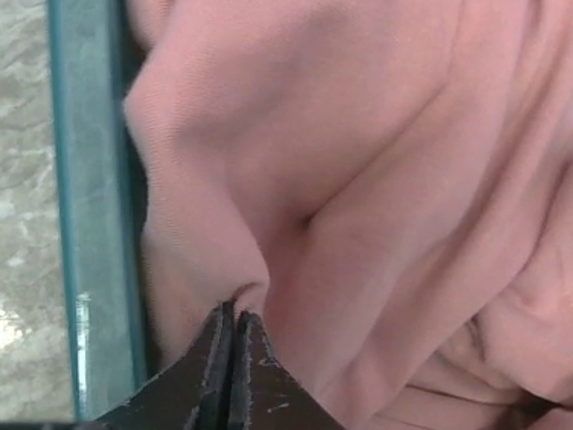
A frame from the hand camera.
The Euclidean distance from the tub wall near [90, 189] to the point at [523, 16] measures 5.8 in.
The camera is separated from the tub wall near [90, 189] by 7.8 in.
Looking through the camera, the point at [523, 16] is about 7.5 in away.
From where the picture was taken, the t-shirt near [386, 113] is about 7.2 in away.
